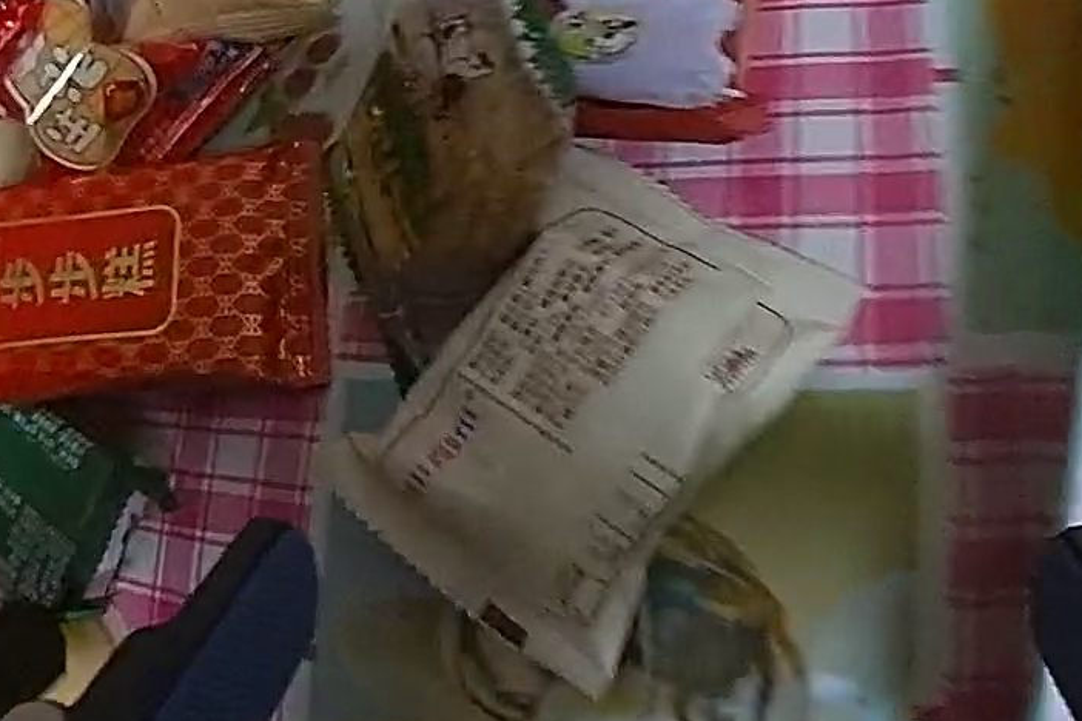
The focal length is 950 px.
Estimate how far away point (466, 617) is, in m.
0.166
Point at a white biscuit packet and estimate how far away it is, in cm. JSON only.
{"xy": [645, 339], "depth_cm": 15.8}
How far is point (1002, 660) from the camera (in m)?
0.142
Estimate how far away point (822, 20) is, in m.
0.198
